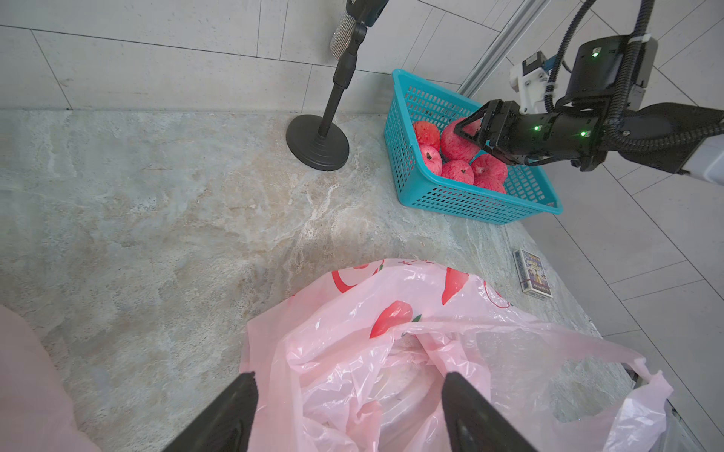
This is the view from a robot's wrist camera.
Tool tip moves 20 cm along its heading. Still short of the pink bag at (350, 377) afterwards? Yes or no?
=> no
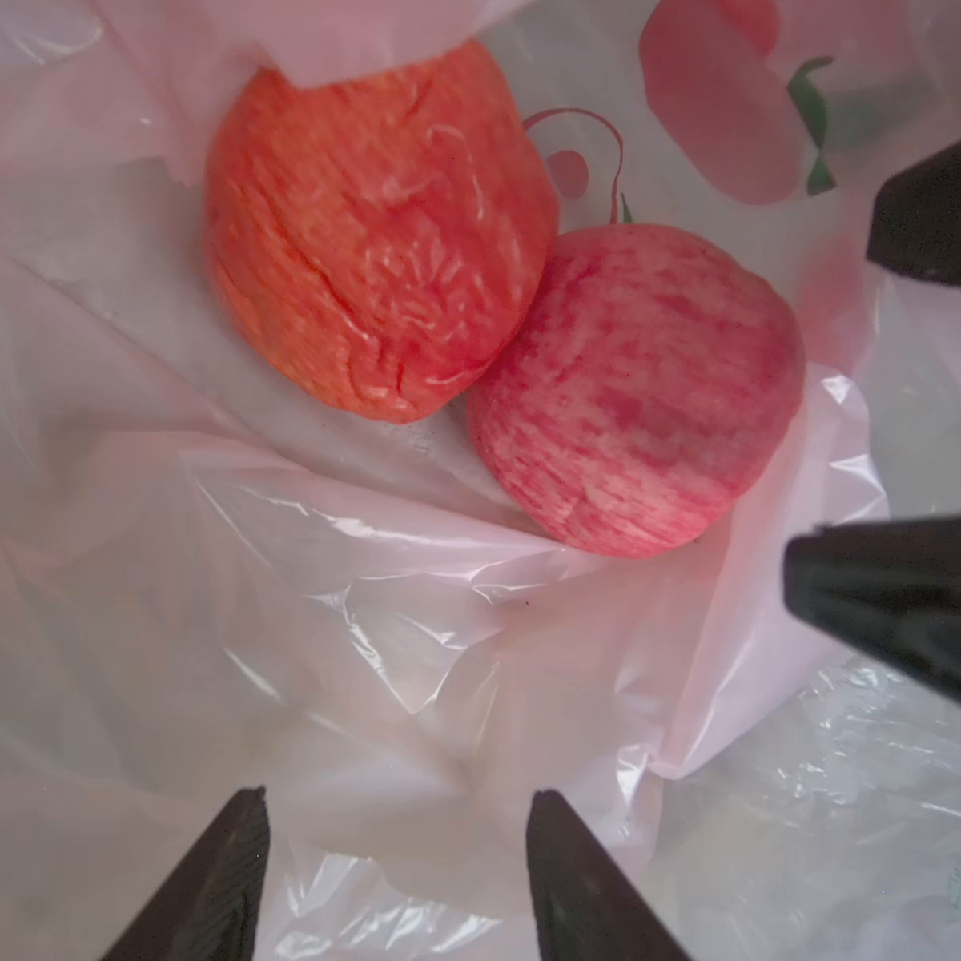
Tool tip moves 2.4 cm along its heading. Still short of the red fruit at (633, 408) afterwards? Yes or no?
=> yes
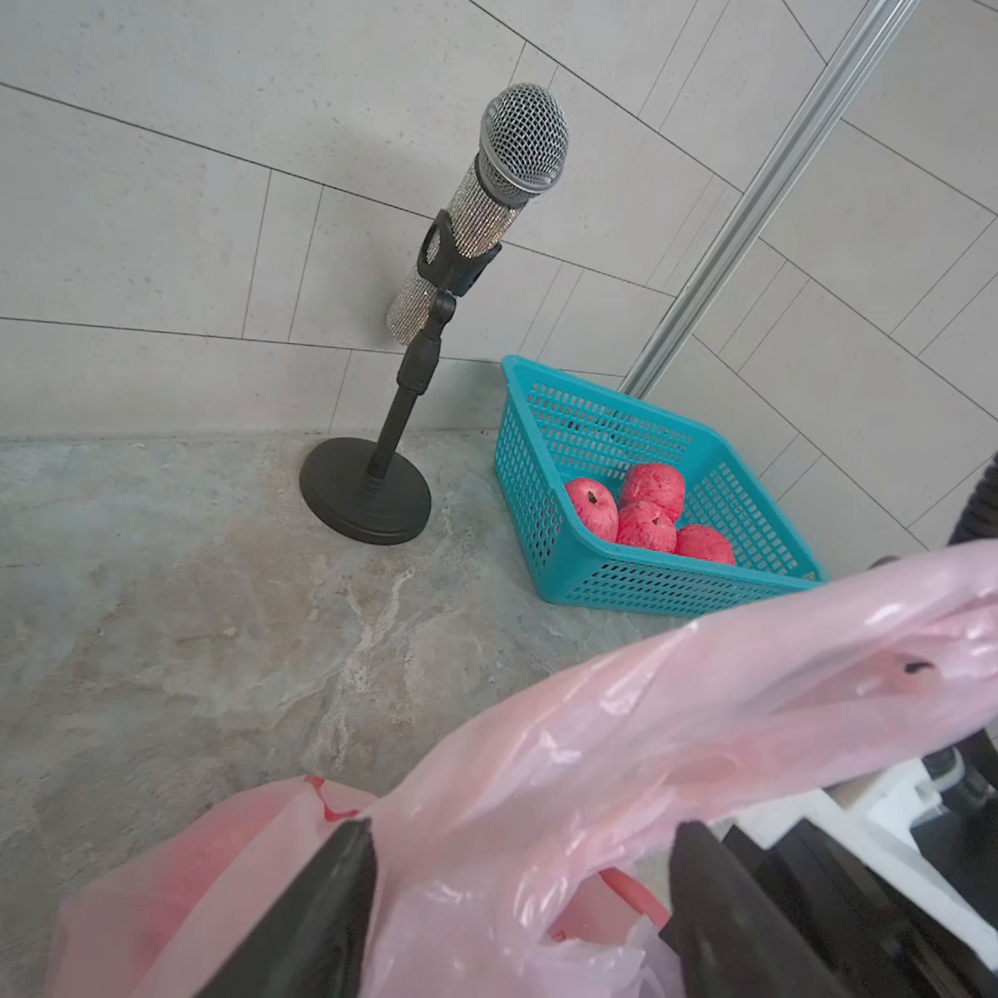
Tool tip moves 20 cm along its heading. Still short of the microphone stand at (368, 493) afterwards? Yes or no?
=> yes
